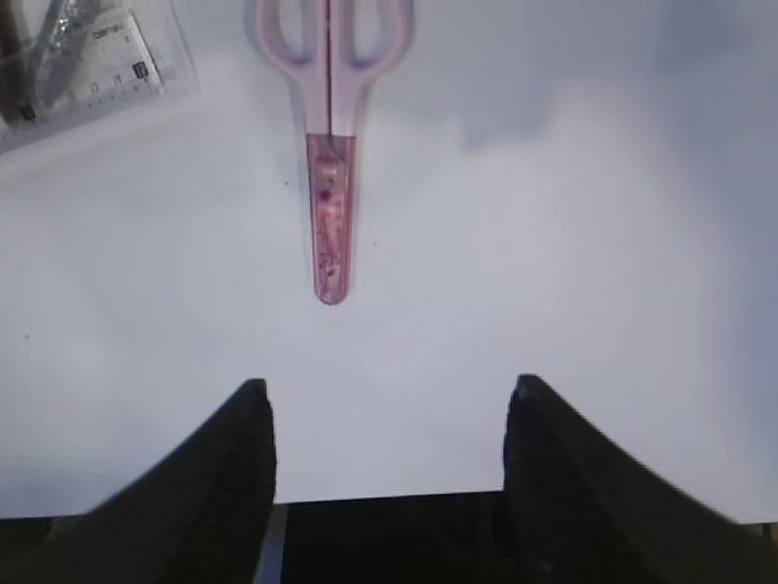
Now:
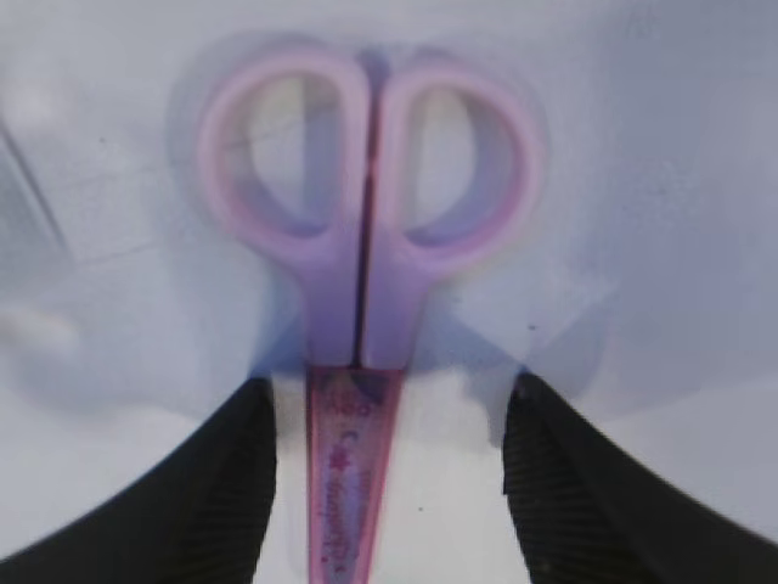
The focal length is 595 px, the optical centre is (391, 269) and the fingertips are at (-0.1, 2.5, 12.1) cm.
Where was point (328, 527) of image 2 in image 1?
[322, 242]
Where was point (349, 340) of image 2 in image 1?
[325, 118]
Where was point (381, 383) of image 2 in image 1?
[342, 145]
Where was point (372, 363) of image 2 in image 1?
[337, 132]
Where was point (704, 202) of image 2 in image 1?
out of view
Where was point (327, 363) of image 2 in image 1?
[315, 132]
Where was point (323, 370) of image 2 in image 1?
[314, 136]
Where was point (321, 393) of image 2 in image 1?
[313, 151]
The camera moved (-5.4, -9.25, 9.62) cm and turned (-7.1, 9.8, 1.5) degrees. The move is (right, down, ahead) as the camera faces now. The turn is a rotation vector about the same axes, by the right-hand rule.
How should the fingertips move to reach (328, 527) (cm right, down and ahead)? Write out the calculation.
Same point in image 1: (322, 242)
Lens distortion: small
Corrected for the turn = (322, 242) rotated by (7.1, -9.8, -1.5) degrees = (212, 168)
Disparity in y = 168 - 527 = -359 px
Pixels from centre = 168 - 269 = -101 px
Depth = (focal length * move down - pixels from centre * move ahead) / disparity = (595 * (-9.25) - (-101) * 9.62) / (-359) = (-5503.75 - (-971.62)) / (-359) = -4532.13 / (-359) = 12.6 cm
Right of the camera = (x - centre x) * depth / focal length = (328 - 391) * 12.6 / 595 = -1.3 cm
Down from the camera = (y - centre y) * depth / focal length = (527 - 269) * 12.6 / 595 = 5.5 cm
From the fingertips = (right, down, depth) - fingertips = (-1.3, 5.5, 12.6) - (-0.1, 2.5, 12.1) = (-1.2, 3.0, 0.5) cm
Is that point where the fingertips would close? no
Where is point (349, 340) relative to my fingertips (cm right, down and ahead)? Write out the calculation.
Same point in image 1: (325, 118)
Lens distortion: small
Corrected for the turn = (325, 118) rotated by (7.1, -9.8, -1.5) degrees = (208, 33)
Disparity in y = 33 - 340 = -307 px
Pixels from centre = 33 - 269 = -236 px
Depth = (focal length * move down - pixels from centre * move ahead) / disparity = (595 * (-9.25) - (-236) * 9.62) / (-307) = (-5503.75 - (-2270.32)) / (-307) = -3233.43 / (-307) = 10.5 cm
Right of the camera = (x - centre x) * depth / focal length = (349 - 391) * 10.5 / 595 = -0.7 cm
Down from the camera = (y - centre y) * depth / focal length = (340 - 269) * 10.5 / 595 = 1.3 cm
From the fingertips = (right, down, depth) - fingertips = (-0.7, 1.3, 10.5) - (-0.1, 2.5, 12.1) = (-0.6, -1.2, -1.6) cm
Is that point where the fingertips would close? no
